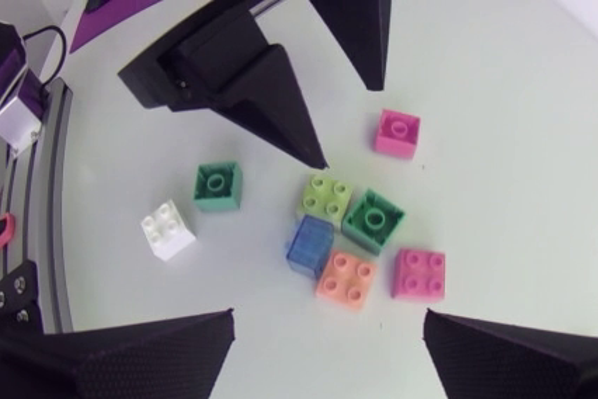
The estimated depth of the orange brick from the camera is 0.198 meters.
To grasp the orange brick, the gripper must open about 0.031 meters.
